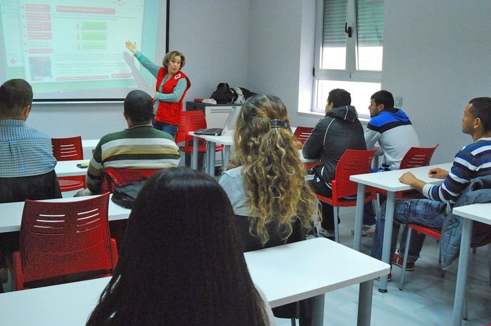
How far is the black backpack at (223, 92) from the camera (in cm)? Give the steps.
Endpoints: (209, 97), (236, 97)
Actual span ≈ 36.5 cm
Span in the image = 236 − 209 = 27 px
Focal length ≈ 520 px
Depth = focal length × actual span / span in the image = 520 × 36.5 / 27 = 703.0 cm
